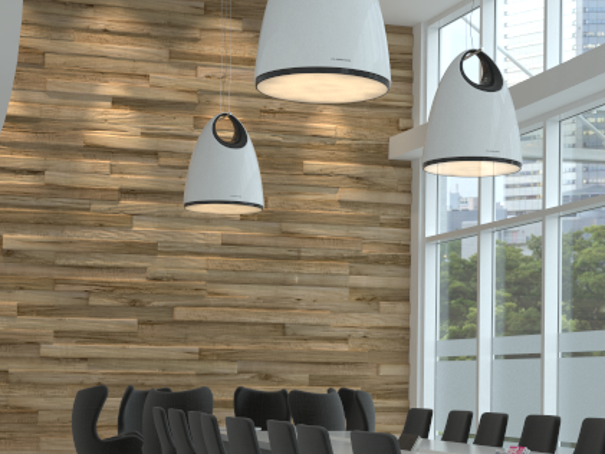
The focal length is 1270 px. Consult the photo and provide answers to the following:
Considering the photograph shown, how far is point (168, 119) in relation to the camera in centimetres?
1695

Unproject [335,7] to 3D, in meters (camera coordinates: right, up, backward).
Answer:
(0.21, 1.34, -7.99)

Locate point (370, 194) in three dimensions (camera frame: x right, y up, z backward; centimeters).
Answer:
(92, 43, -1747)

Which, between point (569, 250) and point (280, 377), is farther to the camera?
point (280, 377)

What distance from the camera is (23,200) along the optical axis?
16.4m

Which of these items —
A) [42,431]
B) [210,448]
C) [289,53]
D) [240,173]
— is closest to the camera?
[289,53]

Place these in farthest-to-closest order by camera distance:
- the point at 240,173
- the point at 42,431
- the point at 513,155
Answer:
the point at 42,431, the point at 240,173, the point at 513,155

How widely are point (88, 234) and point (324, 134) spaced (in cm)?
344

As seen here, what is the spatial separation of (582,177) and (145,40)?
6.22 m

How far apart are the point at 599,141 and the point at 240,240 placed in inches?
208

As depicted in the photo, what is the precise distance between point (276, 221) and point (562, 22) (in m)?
4.71

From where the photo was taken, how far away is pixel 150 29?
17.0 metres

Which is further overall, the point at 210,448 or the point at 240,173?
the point at 240,173

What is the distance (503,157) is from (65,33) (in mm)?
7792

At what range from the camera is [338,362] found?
17129 millimetres

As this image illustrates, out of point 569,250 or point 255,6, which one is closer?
point 569,250

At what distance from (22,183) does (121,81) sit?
185 cm

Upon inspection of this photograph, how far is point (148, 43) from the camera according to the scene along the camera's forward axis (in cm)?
1702

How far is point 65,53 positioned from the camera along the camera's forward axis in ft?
54.9

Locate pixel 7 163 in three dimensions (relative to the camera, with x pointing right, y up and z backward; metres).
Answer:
(-3.69, 0.78, -16.37)

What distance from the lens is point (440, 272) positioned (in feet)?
56.3

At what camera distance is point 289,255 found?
56.2 feet

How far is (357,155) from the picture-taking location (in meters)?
17.5
